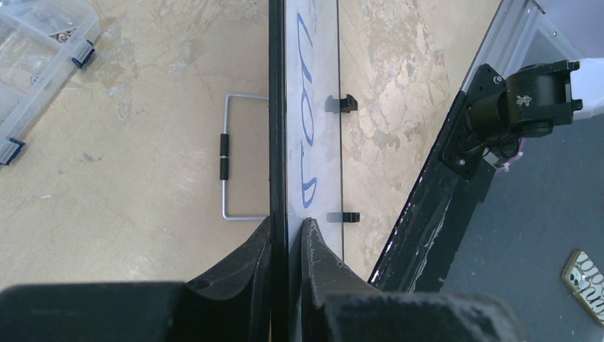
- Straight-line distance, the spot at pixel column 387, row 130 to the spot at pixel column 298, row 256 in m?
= 0.368
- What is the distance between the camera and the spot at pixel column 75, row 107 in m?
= 0.316
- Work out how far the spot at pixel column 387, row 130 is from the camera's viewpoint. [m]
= 0.450
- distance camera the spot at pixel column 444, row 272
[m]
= 0.460
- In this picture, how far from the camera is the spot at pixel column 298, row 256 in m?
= 0.114
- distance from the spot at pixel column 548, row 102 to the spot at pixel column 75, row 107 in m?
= 0.535
